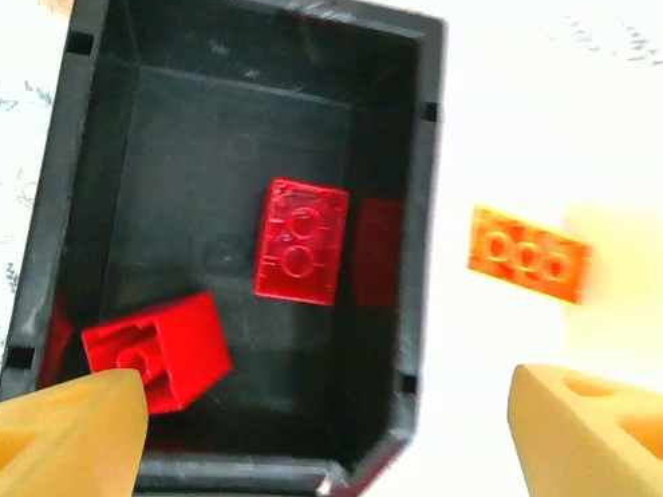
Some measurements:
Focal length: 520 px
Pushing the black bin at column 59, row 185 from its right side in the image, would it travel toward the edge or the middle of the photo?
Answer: the edge
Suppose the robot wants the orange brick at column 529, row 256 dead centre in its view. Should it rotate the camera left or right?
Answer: right
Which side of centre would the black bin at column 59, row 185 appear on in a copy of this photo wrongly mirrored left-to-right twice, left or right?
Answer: left
